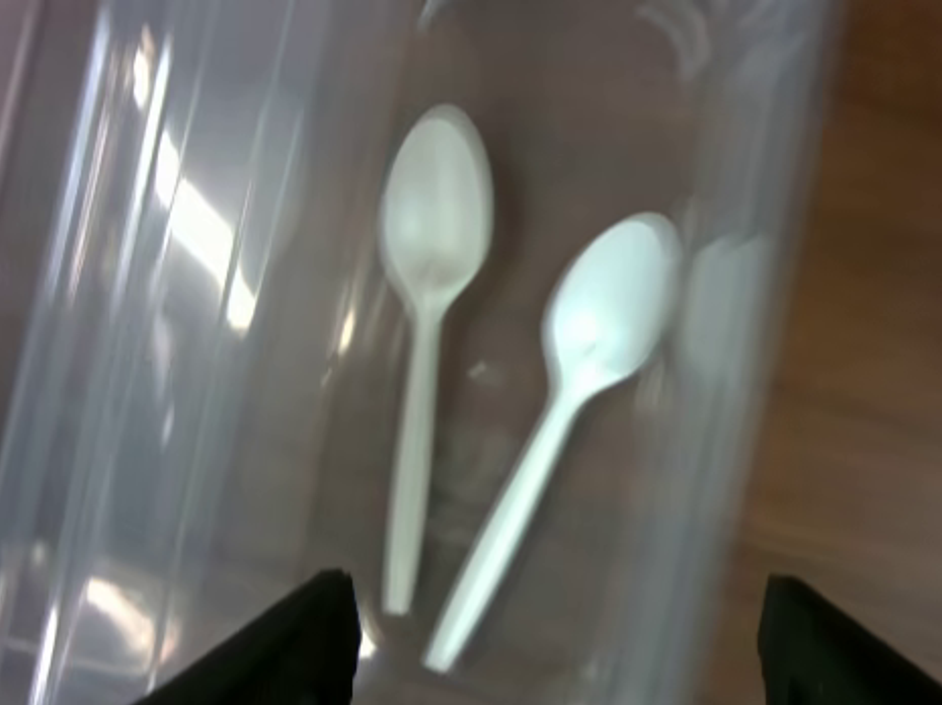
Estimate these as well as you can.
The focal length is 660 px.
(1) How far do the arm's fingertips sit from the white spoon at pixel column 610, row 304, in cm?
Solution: Around 12.9 centimetres to the white spoon at pixel column 610, row 304.
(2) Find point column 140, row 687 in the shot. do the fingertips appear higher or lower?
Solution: The fingertips are higher in the shot.
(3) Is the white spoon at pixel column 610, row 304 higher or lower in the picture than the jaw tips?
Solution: In the picture, the white spoon at pixel column 610, row 304 appears higher than the jaw tips.
